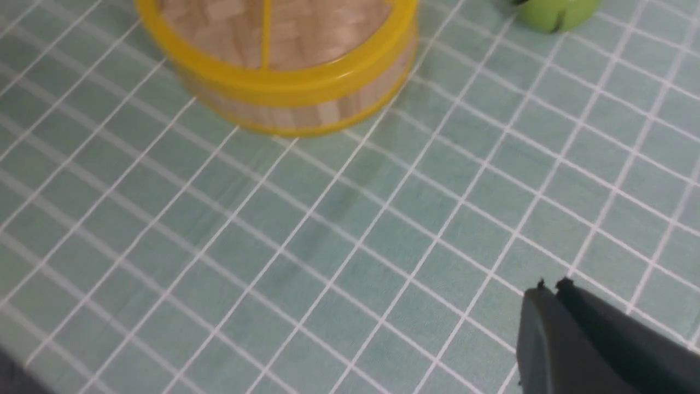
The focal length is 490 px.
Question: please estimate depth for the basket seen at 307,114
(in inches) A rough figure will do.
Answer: 15

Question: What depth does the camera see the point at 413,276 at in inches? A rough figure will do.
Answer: 15

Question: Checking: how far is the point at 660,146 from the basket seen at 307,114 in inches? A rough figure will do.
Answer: 12

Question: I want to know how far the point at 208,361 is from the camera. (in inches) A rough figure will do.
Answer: 15

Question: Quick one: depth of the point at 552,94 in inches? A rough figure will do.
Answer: 17

